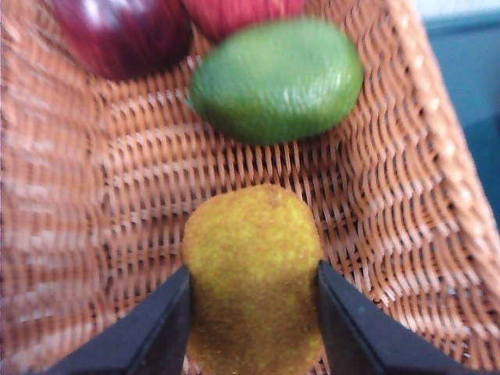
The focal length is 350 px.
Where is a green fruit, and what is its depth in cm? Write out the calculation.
Position in the image: (277, 77)
Edges: (187, 99), (361, 64)
Apparent size = √((361 − 187)² + (99 − 64)²) = 177 px
True size ≈ 8.4 cm
Depth = focal length × true size ÷ apparent size = 350 × 8.4 ÷ 177 = 16.6 cm
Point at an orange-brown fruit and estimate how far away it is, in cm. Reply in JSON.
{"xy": [254, 273], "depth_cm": 10.9}
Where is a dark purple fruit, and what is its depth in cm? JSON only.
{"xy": [126, 31], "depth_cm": 16.2}
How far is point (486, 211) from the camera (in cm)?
13.5
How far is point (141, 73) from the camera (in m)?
0.18
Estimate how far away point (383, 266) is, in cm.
17.3
